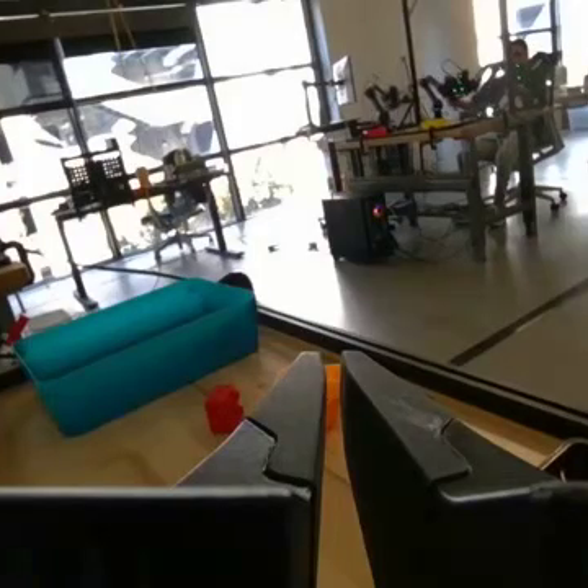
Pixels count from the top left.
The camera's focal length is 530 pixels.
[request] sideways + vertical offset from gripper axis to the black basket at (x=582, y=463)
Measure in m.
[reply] Right 0.175 m / down 0.166 m
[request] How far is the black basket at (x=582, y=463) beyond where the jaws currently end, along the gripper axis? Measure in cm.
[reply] ~18.2 cm
